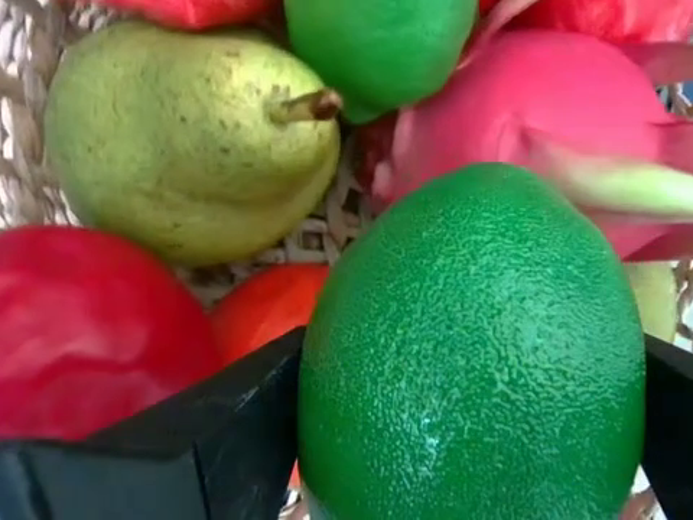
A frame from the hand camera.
sideways and up-down TCP shift to the green pear at (x=186, y=137): Left 6 cm and up 4 cm
gripper move toward the red apple at (x=64, y=340): Left 8 cm, up 1 cm and back 1 cm
the pink dragon fruit at (x=556, y=109) offset from the fingertips along pointing direction: 3 cm
the pink dragon fruit at (x=556, y=109) left or right of hand: Right
